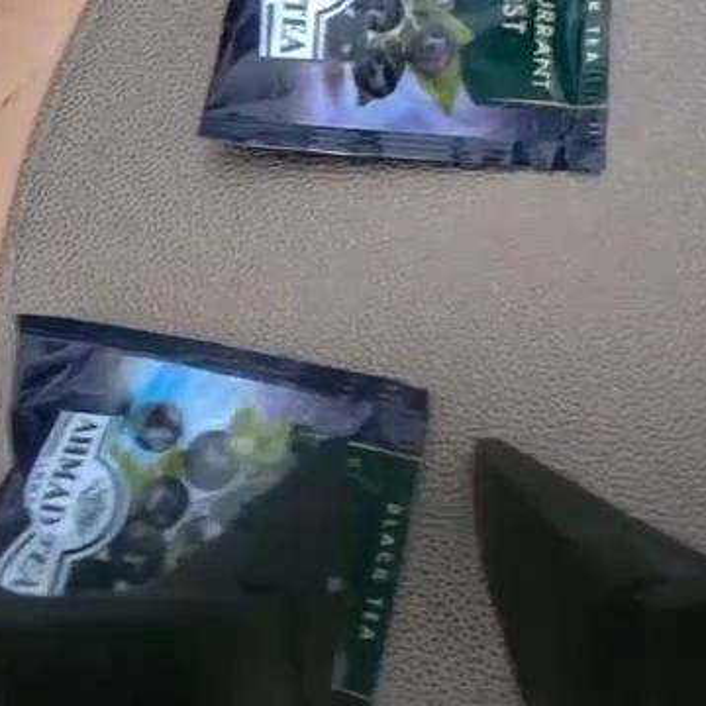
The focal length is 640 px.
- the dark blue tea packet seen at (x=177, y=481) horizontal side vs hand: left
